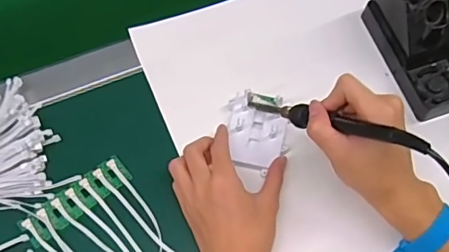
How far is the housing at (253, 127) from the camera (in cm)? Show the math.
Edge pixels: (262, 95), (263, 175)
Physical size across the line of sight ≈ 8.3 cm
Size in the image = √((263 − 262)² + (175 − 95)²) = 80 px
Focal length ≈ 490 px
Distance = focal length × physical size ÷ size in the image = 490 × 8.3 ÷ 80 = 50.8 cm
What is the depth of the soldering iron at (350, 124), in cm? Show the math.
Edge pixels: (248, 105), (427, 142)
Physical size across the line of sight ≈ 16.3 cm
Size in the image = √((427 − 248)² + (142 − 105)²) = 183 px
Distance = focal length × physical size ÷ size in the image = 490 × 16.3 ÷ 183 = 43.6 cm
